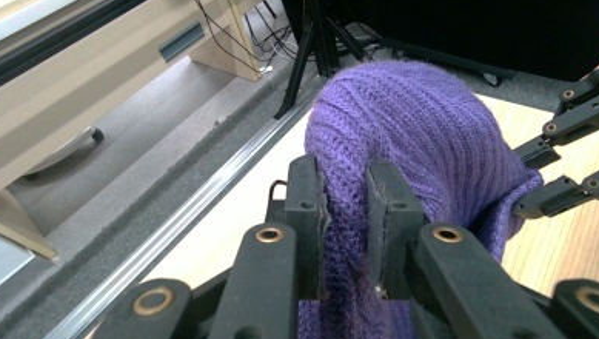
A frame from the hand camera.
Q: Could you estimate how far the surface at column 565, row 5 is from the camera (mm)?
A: 949
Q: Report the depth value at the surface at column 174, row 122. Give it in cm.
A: 162.4
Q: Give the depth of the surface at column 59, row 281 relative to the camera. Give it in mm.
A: 1189
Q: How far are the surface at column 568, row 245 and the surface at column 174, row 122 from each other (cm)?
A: 158.9
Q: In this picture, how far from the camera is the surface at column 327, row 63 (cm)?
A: 147.8
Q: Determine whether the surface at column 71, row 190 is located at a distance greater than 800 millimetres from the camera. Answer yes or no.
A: Yes
